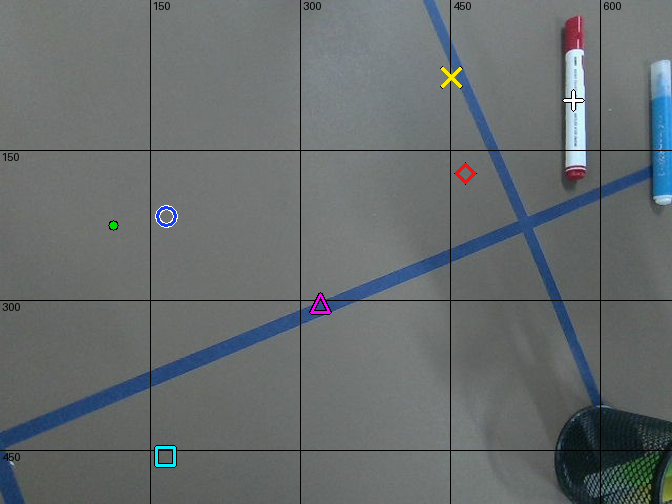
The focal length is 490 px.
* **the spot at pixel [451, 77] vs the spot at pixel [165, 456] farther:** the spot at pixel [451, 77]
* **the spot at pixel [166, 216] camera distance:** 333 mm
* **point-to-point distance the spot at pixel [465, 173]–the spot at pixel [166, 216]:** 230 mm
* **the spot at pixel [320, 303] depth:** 350 mm
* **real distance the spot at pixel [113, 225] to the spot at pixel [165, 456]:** 155 mm
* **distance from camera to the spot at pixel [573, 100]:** 410 mm
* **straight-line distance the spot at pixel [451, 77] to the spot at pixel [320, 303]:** 214 mm
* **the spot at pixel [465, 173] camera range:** 390 mm
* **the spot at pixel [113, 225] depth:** 324 mm
